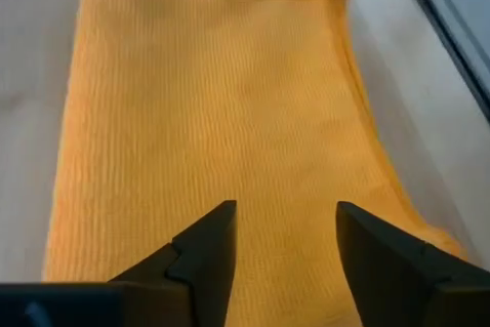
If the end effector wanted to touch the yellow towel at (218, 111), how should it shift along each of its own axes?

left: 1.1 in / up: 0.8 in / forward: 2.5 in

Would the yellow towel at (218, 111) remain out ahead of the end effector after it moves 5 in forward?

no

